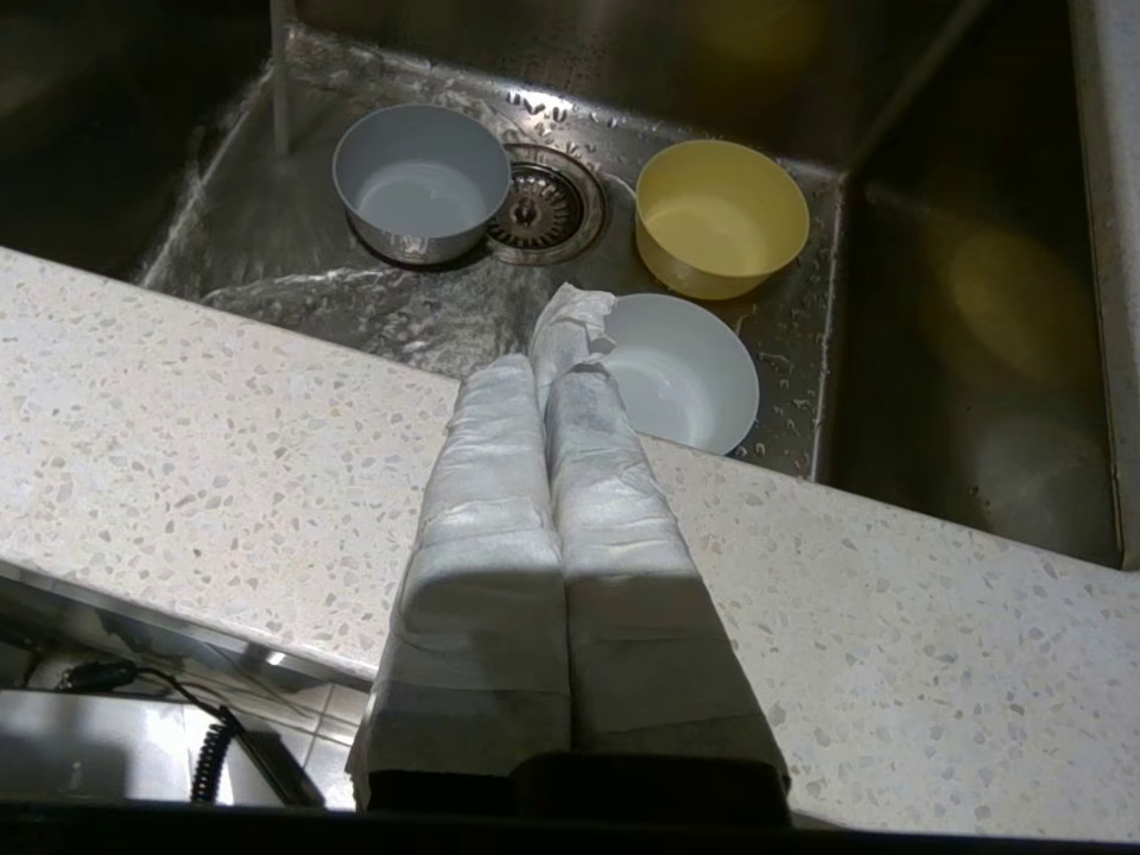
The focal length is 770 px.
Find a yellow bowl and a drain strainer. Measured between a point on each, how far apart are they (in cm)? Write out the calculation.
Yellow bowl: at (720, 197), depth ≈ 55.2 cm
Drain strainer: at (545, 227), depth ≈ 55.0 cm
Difference in the image plane ≈ 12.9 cm
Depth difference = 55.2 - 55.0 = 0.2 cm
Distance = √(difference in the image plane² + depth difference²) = √(12.9² + 0.2²) = 12.9 cm
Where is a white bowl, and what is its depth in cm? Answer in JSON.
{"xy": [677, 363], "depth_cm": 49.6}
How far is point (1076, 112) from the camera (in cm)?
33.6
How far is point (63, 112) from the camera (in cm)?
41.1
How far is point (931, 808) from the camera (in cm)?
19.6
